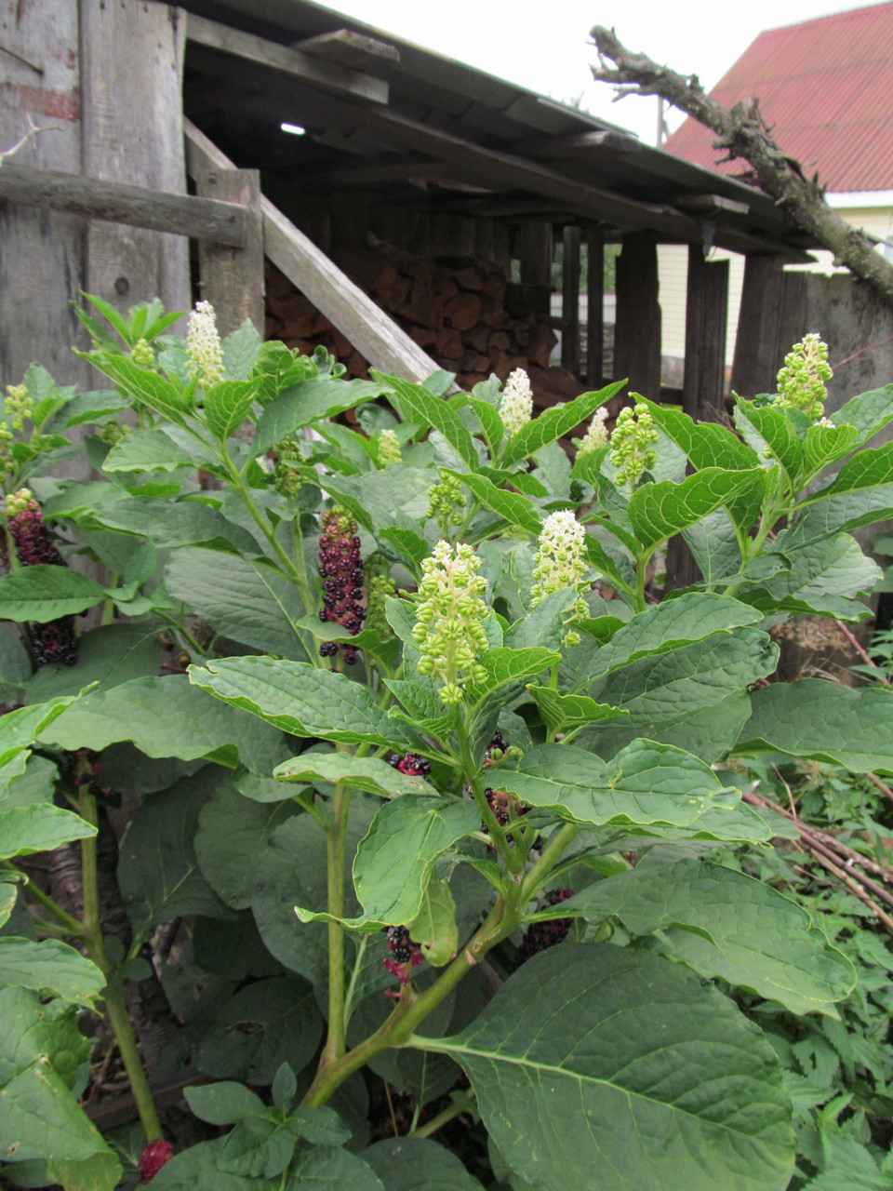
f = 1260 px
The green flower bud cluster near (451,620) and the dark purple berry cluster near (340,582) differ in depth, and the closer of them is the green flower bud cluster.
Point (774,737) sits 873 millimeters from the camera.
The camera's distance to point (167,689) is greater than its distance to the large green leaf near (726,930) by 146 millimeters.
